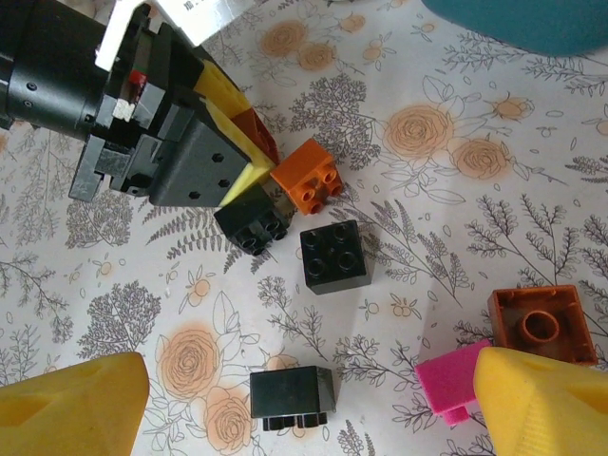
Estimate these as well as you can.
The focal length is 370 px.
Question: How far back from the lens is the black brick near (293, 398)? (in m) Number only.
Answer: 0.158

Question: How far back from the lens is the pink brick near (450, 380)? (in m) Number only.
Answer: 0.144

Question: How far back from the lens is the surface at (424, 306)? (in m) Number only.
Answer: 0.188

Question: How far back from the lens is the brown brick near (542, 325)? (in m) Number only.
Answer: 0.155

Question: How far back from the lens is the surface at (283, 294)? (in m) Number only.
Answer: 0.212

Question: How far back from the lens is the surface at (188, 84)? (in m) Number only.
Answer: 0.207

